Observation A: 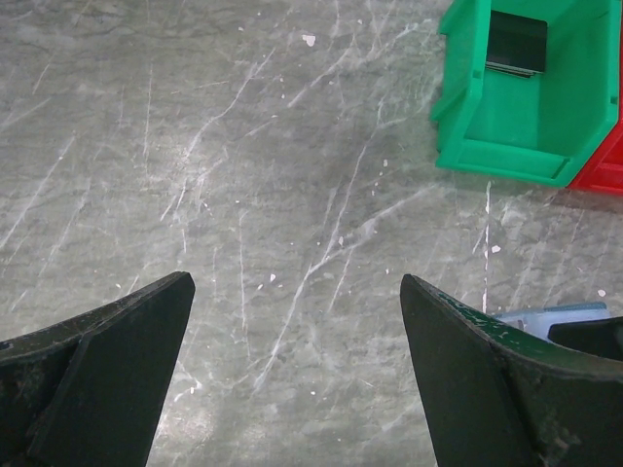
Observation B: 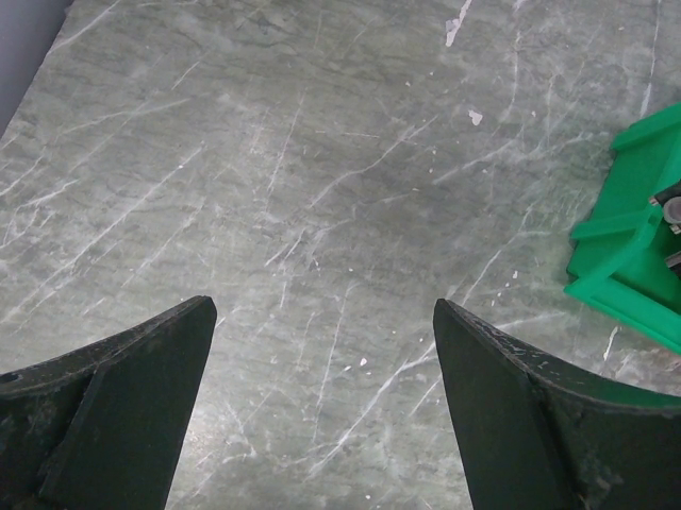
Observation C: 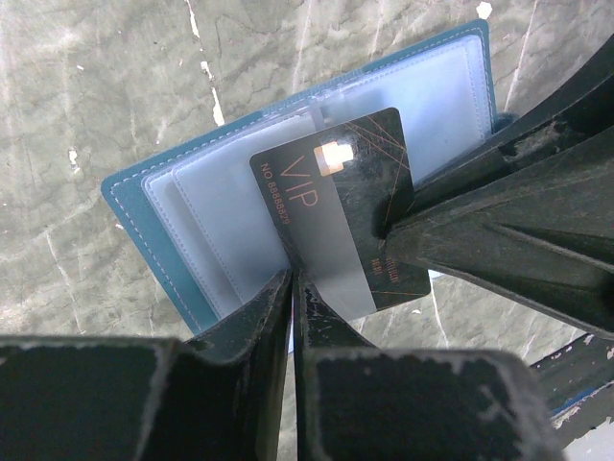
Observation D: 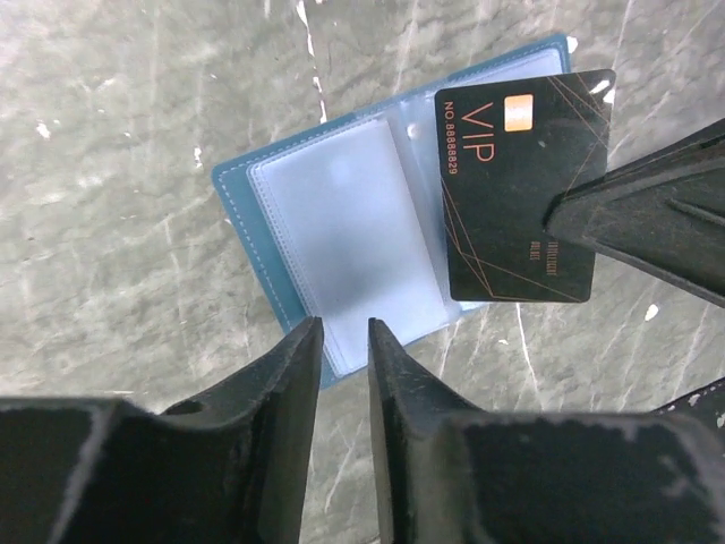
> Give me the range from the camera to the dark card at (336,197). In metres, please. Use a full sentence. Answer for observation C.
The camera sees the dark card at (336,197) at a depth of 0.138 metres.
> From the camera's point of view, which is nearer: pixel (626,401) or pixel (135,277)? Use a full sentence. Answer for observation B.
Of pixel (135,277) and pixel (626,401), the one nearer the lens is pixel (626,401).
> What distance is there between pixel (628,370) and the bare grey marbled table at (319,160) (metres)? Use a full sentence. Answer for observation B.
The real-world distance between pixel (628,370) and the bare grey marbled table at (319,160) is approximately 0.313 metres.
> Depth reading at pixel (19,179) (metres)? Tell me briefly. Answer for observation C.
The distance between the lens and pixel (19,179) is 0.115 metres.
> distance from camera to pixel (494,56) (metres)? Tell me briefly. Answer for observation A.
The distance from the camera to pixel (494,56) is 0.360 metres.
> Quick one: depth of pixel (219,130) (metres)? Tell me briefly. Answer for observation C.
The photo places pixel (219,130) at a depth of 0.130 metres.
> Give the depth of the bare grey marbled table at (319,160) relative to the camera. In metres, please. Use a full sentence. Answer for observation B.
From the lens, the bare grey marbled table at (319,160) is about 0.330 metres away.
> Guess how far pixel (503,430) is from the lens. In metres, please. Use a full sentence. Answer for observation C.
From where the picture was taken, pixel (503,430) is about 0.029 metres away.
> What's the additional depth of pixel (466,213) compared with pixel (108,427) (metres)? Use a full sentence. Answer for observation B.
From the viewpoint, pixel (466,213) is farther than pixel (108,427) by approximately 0.257 metres.
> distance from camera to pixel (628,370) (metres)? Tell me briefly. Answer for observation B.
Measured from the camera, pixel (628,370) is 0.349 metres away.
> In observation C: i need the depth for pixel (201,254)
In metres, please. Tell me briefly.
Pixel (201,254) lies at roughly 0.140 metres from the camera.
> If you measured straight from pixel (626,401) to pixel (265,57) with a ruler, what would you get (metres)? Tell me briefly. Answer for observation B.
The distance of pixel (626,401) from pixel (265,57) is about 0.337 metres.
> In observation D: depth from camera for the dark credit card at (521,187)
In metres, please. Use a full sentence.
Measured from the camera, the dark credit card at (521,187) is 0.154 metres away.
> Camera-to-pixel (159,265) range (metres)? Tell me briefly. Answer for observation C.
Along the camera's viewing axis, pixel (159,265) is 0.137 metres out.
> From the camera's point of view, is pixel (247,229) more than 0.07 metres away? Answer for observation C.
yep
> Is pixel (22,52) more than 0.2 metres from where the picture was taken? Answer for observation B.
yep
